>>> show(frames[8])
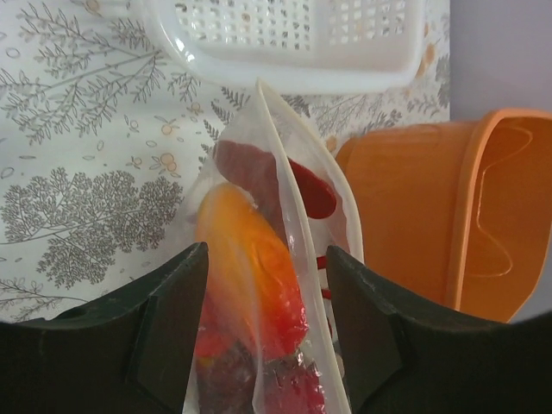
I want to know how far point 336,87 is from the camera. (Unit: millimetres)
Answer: 250 mm
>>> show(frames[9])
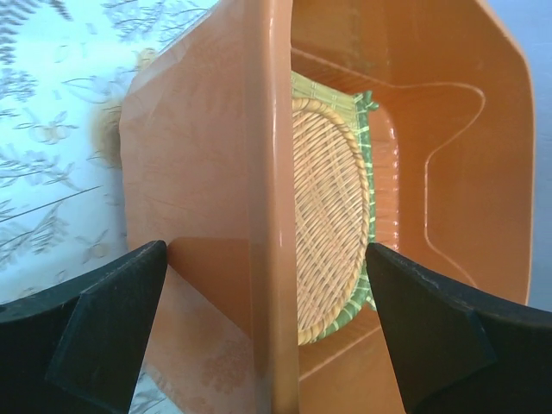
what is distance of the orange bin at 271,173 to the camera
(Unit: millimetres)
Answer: 89 mm
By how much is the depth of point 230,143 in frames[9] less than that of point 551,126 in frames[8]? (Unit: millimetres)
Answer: 373 mm
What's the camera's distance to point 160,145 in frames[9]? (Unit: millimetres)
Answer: 146 mm
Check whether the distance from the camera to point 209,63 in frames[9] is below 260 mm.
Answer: yes
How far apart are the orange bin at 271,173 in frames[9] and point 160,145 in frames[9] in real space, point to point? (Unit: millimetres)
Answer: 77 mm
